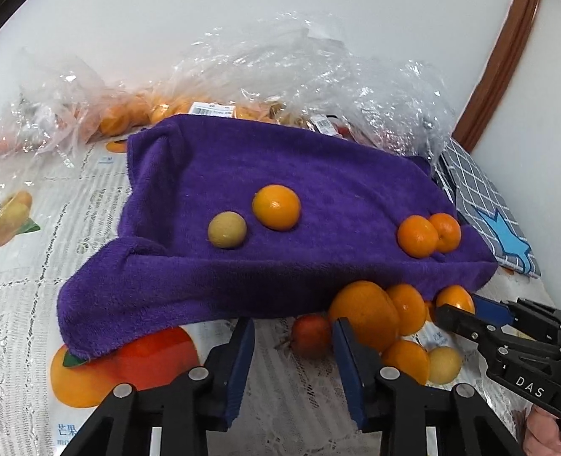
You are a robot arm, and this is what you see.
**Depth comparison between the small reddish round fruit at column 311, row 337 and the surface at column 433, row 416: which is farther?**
the small reddish round fruit at column 311, row 337

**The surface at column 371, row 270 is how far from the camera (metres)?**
0.141m

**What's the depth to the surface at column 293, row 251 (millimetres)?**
180mm

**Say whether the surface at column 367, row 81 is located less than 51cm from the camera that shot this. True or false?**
true

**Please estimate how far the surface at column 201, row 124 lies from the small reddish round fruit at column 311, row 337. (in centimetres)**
23.3cm

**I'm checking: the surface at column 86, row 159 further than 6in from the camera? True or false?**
true

